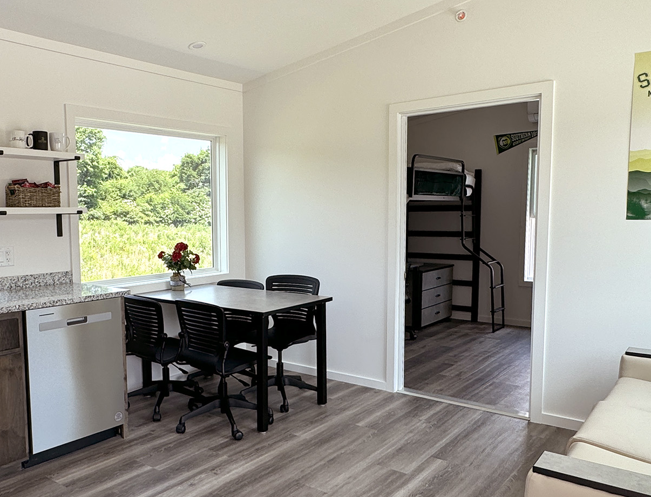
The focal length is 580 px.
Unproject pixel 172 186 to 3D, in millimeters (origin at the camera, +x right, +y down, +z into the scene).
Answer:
(-1342, -531, 4865)

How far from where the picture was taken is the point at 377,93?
180 inches

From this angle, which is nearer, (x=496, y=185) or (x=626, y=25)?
(x=626, y=25)

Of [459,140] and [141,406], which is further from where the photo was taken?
[459,140]

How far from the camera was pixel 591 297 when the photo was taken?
12.8ft

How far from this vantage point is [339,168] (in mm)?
4785

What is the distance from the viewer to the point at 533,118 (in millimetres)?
7369

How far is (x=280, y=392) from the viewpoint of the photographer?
440 cm

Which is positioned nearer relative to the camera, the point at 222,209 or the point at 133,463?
the point at 133,463

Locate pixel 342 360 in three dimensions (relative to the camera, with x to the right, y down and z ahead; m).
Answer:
(0.11, 0.94, 4.90)

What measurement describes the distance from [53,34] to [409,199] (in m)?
4.64

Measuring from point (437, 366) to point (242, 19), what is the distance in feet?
11.3

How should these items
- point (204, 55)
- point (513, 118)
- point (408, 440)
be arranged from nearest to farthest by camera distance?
1. point (408, 440)
2. point (204, 55)
3. point (513, 118)

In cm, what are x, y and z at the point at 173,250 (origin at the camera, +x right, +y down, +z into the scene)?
(-125, 2, 456)

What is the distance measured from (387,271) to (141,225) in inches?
79.1

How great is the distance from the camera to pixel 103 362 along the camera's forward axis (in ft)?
11.0

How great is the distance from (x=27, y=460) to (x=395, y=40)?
12.3 feet

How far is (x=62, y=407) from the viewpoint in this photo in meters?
3.12

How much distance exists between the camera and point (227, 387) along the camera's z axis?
4.19 meters

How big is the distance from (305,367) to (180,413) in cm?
138

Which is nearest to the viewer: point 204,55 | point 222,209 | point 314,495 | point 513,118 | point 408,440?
point 314,495

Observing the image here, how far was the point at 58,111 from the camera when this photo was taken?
3.79 meters

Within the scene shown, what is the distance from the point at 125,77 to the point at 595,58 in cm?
314
